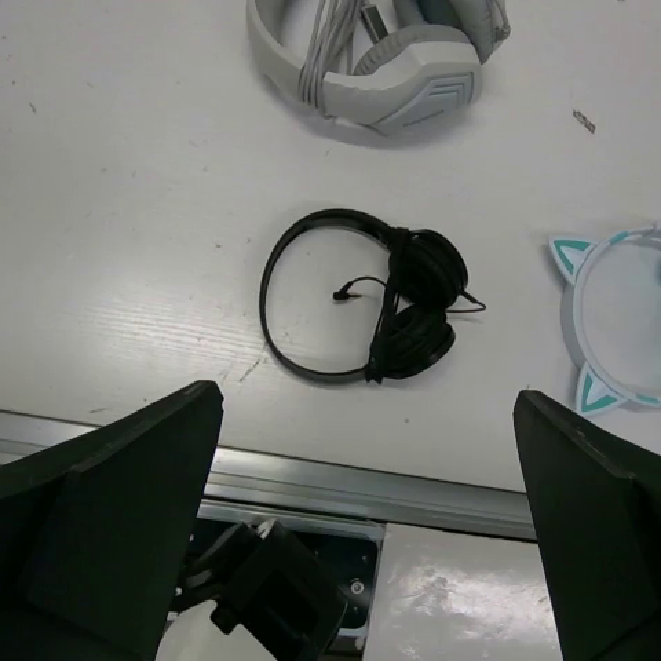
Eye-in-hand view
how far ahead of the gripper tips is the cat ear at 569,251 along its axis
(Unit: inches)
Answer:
12.1
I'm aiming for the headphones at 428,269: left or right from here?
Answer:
right
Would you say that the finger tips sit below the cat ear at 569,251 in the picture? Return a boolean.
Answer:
True
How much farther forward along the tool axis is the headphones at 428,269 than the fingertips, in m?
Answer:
0.234
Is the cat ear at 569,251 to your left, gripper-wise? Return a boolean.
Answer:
False
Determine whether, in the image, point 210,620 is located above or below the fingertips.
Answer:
Below
